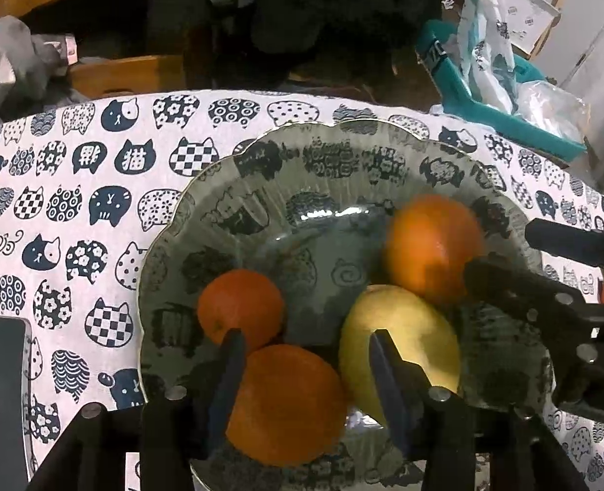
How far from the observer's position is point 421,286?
6.00 inches

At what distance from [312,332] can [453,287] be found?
91 mm

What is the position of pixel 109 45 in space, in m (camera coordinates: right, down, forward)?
(-0.464, -0.488, 0.492)

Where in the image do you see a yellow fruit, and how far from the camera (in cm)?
[406, 344], 12.8 cm

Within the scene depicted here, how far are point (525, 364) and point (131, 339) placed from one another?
0.274 metres

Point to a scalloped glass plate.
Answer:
(342, 158)

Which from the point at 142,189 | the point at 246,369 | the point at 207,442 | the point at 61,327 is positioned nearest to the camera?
the point at 207,442

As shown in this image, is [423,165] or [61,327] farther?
[423,165]

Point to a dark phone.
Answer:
(0, 398)

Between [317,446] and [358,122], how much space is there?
0.214m

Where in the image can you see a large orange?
(435, 246)

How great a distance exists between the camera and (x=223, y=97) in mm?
226

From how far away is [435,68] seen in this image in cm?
38.6

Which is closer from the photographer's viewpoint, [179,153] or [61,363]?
[61,363]

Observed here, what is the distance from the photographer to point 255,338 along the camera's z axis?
0.146 m

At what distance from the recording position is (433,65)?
0.388 meters

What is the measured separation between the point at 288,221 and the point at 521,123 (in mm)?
408

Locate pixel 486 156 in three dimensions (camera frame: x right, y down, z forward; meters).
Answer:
(0.172, -0.085, 0.234)

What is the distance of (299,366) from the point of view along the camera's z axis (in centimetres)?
12.9

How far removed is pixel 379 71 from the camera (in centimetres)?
56.2

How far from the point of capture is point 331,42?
0.470 meters
